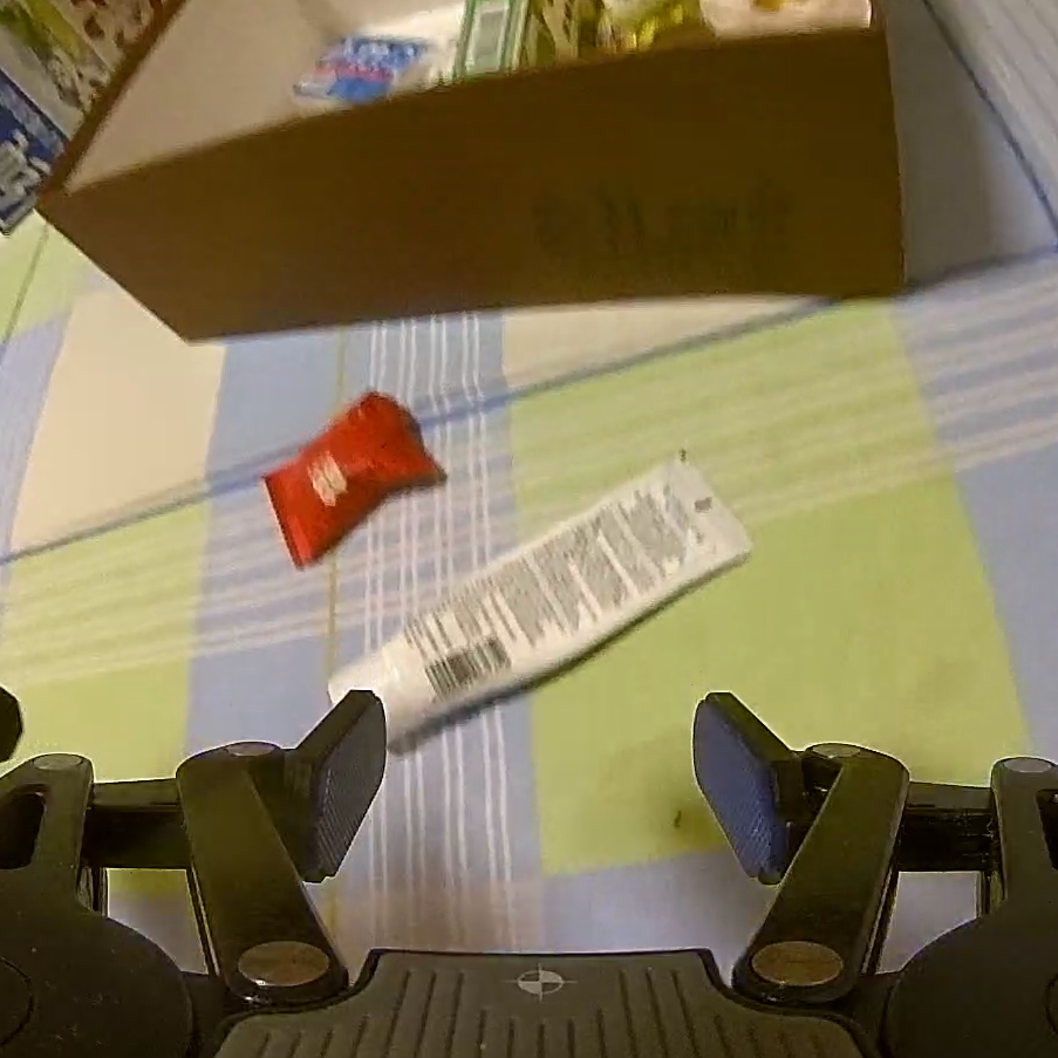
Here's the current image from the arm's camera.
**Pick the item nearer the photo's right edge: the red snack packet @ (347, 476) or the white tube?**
the white tube

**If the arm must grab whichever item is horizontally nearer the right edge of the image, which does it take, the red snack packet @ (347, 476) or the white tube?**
the white tube

